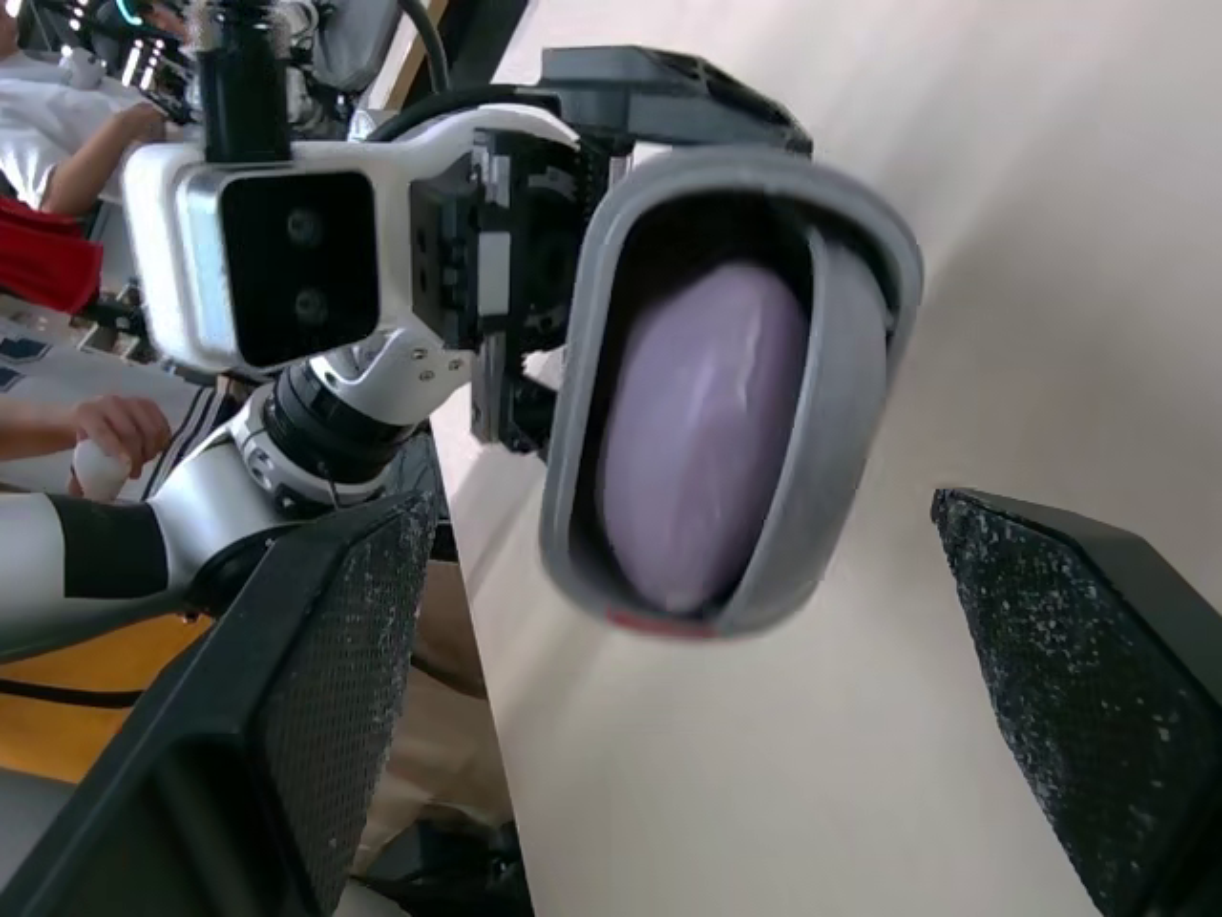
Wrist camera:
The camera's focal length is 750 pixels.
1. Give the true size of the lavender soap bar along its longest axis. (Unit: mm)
39
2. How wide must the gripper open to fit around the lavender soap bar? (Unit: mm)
20
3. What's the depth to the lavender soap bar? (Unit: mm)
79
